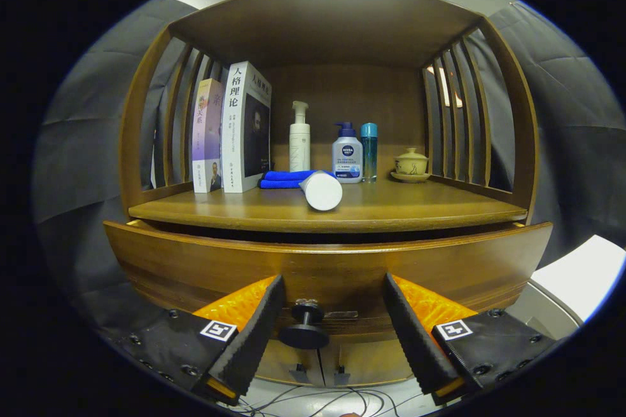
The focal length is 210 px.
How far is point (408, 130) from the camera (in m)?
0.497
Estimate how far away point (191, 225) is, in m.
0.177
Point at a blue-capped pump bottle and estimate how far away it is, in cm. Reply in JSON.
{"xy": [347, 154], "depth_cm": 39.5}
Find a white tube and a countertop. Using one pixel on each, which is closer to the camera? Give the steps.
White tube: pixel (321, 191), depth ≈ 20.0 cm
Countertop: pixel (408, 206), depth ≈ 22.4 cm
Compare the depths: 20.0 < 22.4
Answer: white tube
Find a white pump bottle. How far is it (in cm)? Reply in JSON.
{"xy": [300, 138], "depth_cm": 39.9}
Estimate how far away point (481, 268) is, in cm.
14.6
